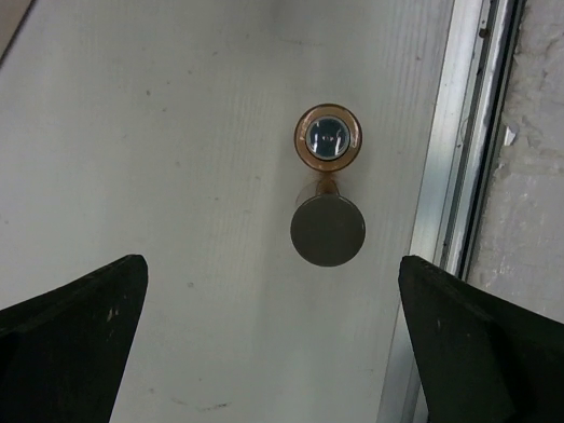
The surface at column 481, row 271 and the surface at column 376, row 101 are 129 mm apart.
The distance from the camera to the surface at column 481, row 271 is 271 mm.
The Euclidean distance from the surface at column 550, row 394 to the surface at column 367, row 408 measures 266 mm.
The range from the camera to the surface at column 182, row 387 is 312 mm.
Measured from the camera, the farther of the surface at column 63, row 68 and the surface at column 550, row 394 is the surface at column 63, row 68.
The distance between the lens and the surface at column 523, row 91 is 252 mm.
